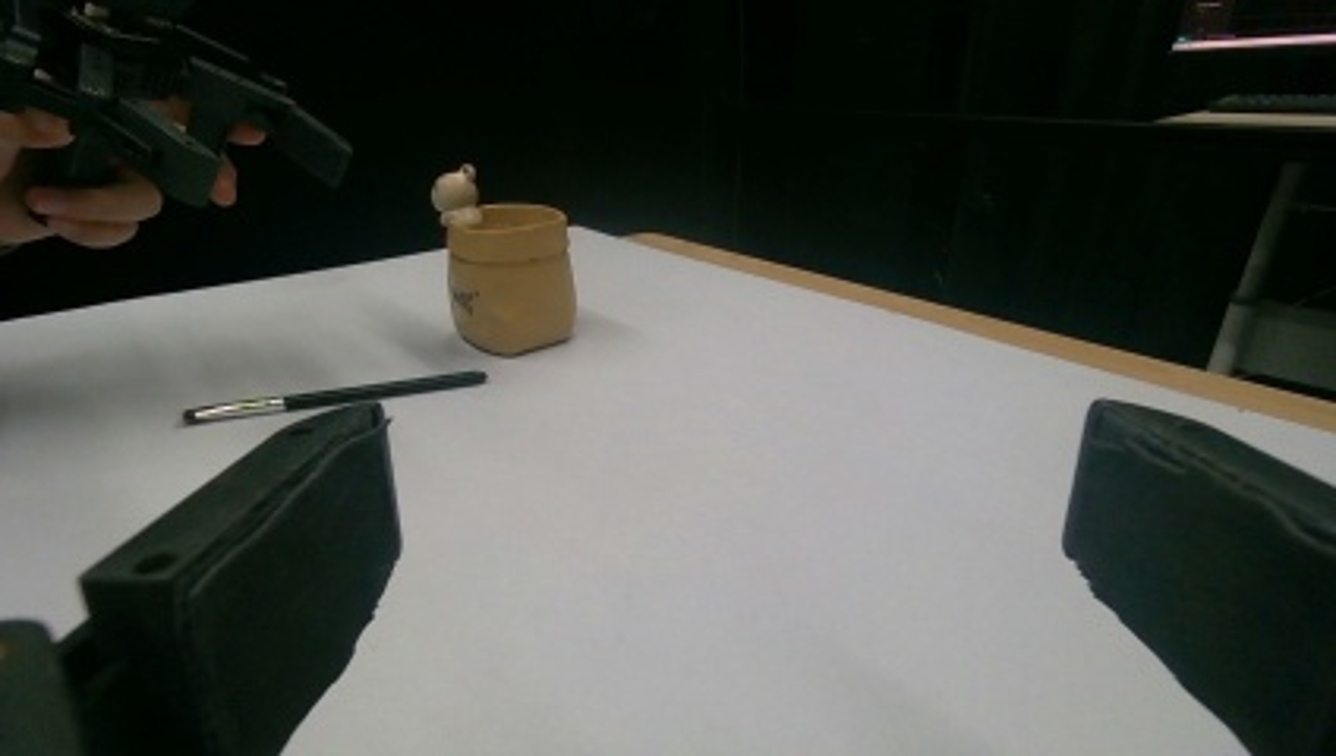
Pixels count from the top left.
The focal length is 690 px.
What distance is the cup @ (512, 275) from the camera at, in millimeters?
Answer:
It's about 392 mm away.
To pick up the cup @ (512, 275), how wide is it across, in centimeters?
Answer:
Maybe 7.3 cm.
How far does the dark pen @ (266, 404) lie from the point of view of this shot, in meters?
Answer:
Around 0.345 m.
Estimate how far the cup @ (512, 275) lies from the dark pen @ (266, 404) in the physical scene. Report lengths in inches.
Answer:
Close to 5.6 in.
